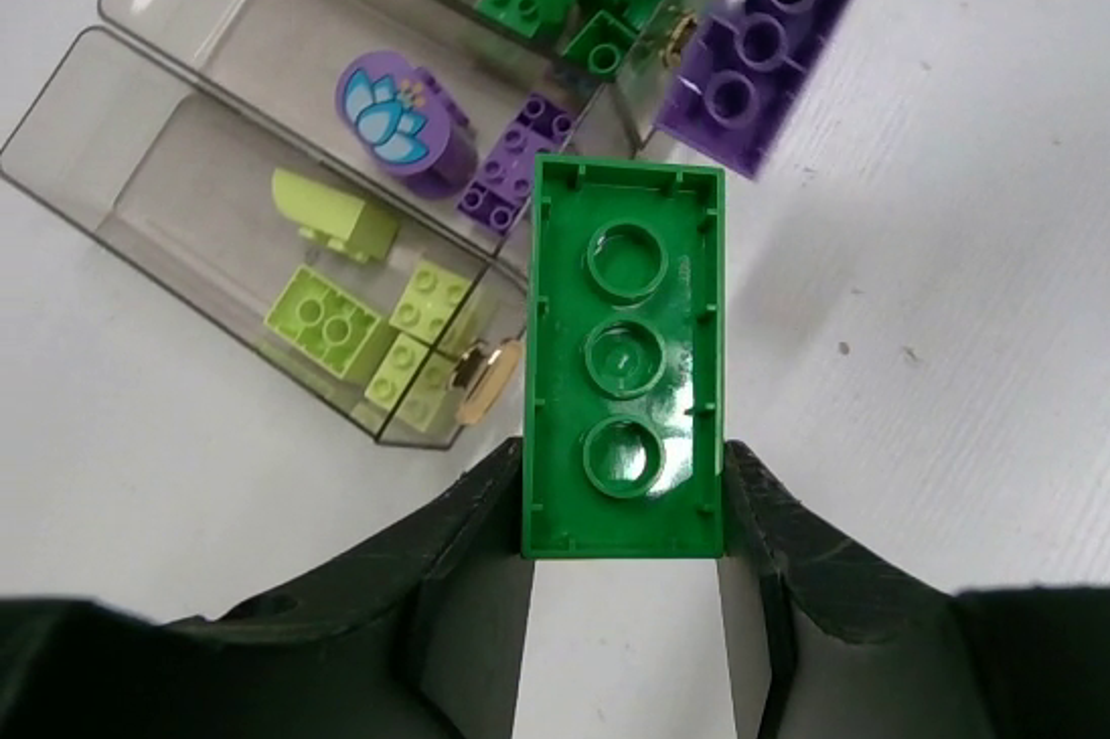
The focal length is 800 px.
Operator: How far does the purple lego at [758, 43] lie from the point of view of this shot? Answer in centimeters. Roughly is fine. Number only.
Robot: 20
Operator: How far does the green lego at [628, 258] lie from the point of view of this shot? Answer in centimeters. Roughly is fine. Number only.
Robot: 13
Operator: What's the 3D distance the green lego at [628, 258] to the purple lego at [758, 43]? Answer in centimeters. Roughly is fine. Number only.
Robot: 10
Operator: The green lego at [628, 258] width? Answer in centimeters. Roughly is fine. Number only.
Robot: 3
